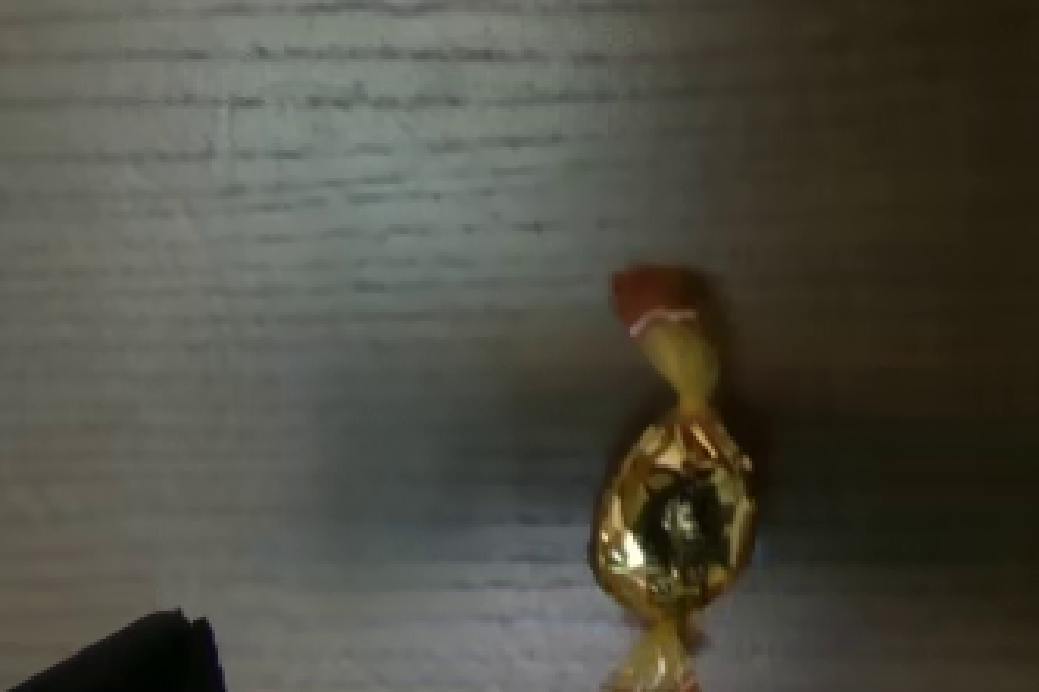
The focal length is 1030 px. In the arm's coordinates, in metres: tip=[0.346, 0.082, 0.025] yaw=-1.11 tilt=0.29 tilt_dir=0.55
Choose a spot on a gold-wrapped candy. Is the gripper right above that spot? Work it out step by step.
Gold-wrapped candy: pixel (675, 506)
Going straight down, the gripper lands at: (685, 518)
Error right in the picture ≈ -0.001 m
Error up in the picture ≈ 0.002 m
Picture right, in the arm's axes = (cos(yaw), sin(yaw)) = (cos(-1.11), sin(-1.11)) = (0.445, -0.896)
Picture up, in the arm's axes = (-sin(yaw), cos(yaw)) = (0.896, 0.445)
Move = error right * picture right + error up * picture up = -0.001 * (0.445, -0.896) + 0.002 * (0.896, 0.445) = (0.001, 0.002) m
New position = tip + move = (0.346, 0.082) + (0.001, 0.002) = (0.347, 0.084) m
Distance to move = sqrt(0.001^2 + 0.002^2) = 0.002 m
Lined up (within 0.02 m)? 0.002 < 0.02, so yes
